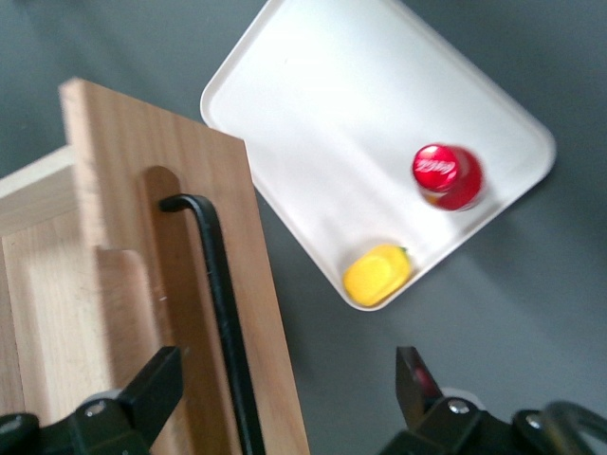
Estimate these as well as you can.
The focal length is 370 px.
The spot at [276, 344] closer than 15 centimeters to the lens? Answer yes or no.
No.

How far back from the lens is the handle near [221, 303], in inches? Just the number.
6.5

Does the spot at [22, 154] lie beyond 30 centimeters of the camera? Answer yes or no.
Yes.

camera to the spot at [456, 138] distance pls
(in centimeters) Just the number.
38.7

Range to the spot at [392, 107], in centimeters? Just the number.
41.4

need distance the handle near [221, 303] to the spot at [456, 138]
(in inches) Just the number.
12.8

